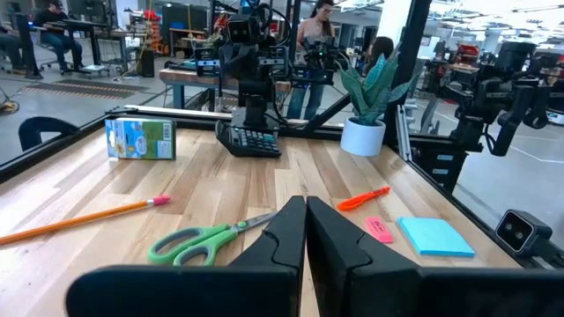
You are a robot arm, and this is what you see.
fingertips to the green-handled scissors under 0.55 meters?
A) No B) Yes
B)

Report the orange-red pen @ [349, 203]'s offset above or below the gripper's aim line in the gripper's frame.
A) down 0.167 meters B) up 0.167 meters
A)

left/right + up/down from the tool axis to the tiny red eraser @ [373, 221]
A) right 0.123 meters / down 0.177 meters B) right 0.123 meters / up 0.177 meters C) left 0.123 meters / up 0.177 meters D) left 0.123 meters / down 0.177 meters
A)

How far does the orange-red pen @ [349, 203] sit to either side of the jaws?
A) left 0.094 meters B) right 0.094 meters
B)

